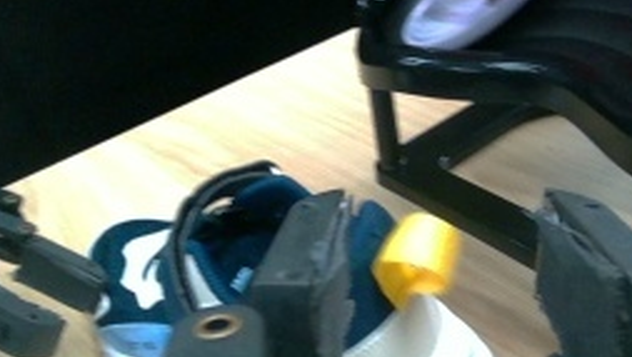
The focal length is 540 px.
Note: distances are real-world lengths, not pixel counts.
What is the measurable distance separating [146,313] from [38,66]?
0.975m

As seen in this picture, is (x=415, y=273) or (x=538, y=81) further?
(x=538, y=81)

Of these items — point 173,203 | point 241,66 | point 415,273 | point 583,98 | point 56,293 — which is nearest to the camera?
point 415,273

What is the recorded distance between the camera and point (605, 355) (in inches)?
2.78

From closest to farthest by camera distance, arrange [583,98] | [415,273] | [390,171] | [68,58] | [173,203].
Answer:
1. [415,273]
2. [583,98]
3. [390,171]
4. [173,203]
5. [68,58]

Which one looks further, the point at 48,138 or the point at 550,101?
the point at 48,138

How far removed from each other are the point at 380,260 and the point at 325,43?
47.0 centimetres

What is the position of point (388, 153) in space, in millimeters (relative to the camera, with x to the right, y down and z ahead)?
(50, -17, 363)

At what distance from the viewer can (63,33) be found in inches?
42.75

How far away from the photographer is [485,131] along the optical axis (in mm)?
385

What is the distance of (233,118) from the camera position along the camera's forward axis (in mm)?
508

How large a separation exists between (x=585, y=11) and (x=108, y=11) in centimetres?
102.9

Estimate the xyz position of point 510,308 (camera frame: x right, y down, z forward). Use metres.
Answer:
(0.099, 0.066, 0.263)

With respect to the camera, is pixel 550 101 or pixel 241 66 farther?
pixel 241 66

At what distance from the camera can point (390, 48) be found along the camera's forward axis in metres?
0.288

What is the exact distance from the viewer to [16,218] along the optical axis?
11.18 inches

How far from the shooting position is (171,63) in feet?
3.946

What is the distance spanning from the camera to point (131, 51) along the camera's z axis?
1.153m

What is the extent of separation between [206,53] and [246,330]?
3.990ft

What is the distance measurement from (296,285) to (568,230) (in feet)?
0.147

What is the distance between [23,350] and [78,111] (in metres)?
0.990

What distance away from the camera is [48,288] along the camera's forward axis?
10.85 inches

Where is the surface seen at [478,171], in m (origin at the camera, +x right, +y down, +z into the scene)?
(0.112, -0.005, 0.362)
